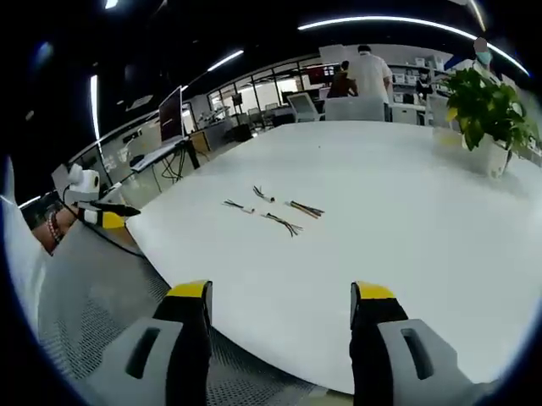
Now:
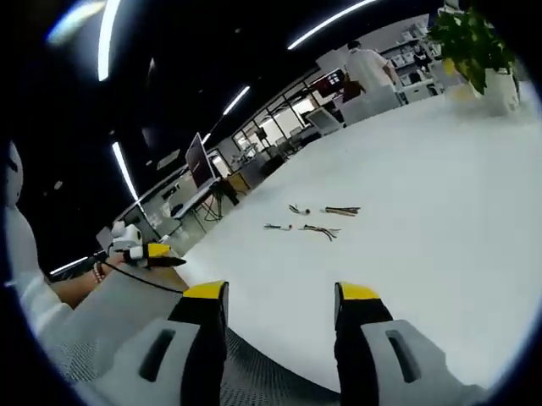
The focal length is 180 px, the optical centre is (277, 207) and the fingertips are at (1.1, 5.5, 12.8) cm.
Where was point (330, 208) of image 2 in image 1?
[295, 203]
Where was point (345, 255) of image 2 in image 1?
[306, 254]
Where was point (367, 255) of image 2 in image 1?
[325, 260]
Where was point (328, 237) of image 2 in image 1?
[289, 232]
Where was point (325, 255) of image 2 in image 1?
[285, 250]
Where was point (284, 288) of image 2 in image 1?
[242, 273]
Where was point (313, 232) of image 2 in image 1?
[275, 222]
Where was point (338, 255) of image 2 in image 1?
[298, 252]
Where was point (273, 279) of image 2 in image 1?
[231, 262]
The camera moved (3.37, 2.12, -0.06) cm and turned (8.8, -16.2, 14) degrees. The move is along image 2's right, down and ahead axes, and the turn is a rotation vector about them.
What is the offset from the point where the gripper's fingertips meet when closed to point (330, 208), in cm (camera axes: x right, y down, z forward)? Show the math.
Same point in image 1: (295, 203)
Lens distortion: too large to triangulate
Depth ≈ 31.7 cm
Right of the camera ≈ 9.7 cm
Down from the camera ≈ 0.2 cm
From the fingertips = (right, down, depth) − fingertips = (9.7, 0.2, 31.7) − (1.1, 5.5, 12.8) = (8.6, -5.3, 18.9) cm
Would closing now pinch that exact spot? no
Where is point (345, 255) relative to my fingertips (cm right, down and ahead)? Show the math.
Same point in image 1: (306, 254)
Lens distortion: too large to triangulate
Depth ≈ 20.2 cm
Right of the camera ≈ 8.4 cm
Down from the camera ≈ 5.9 cm
From the fingertips = (right, down, depth) − fingertips = (8.4, 5.9, 20.2) − (1.1, 5.5, 12.8) = (7.3, 0.4, 7.4) cm
Would closing now pinch that exact spot? no
